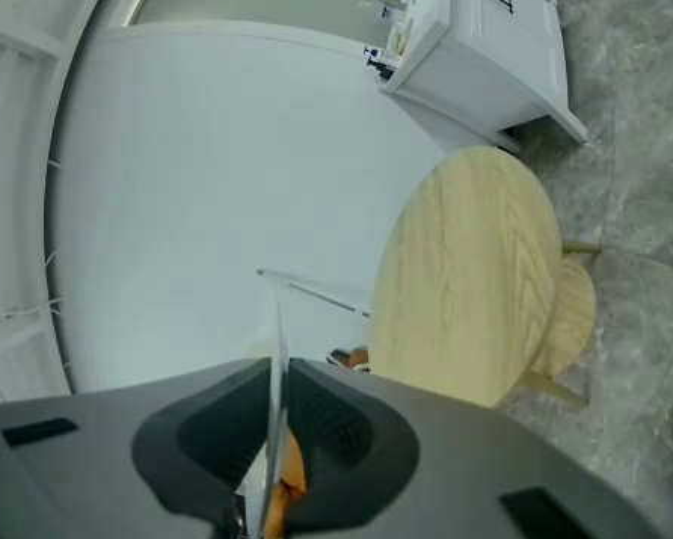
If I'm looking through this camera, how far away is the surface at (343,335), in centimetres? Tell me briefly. 115.1 cm or so.
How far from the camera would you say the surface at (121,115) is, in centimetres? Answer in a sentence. I'd say 66.4 cm.
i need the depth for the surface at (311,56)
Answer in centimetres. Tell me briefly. Roughly 73.9 cm from the viewpoint.
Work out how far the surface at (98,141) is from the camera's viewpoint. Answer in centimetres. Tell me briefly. Somewhere near 67.4 cm.
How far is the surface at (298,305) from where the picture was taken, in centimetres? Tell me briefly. Maybe 107.1 cm.
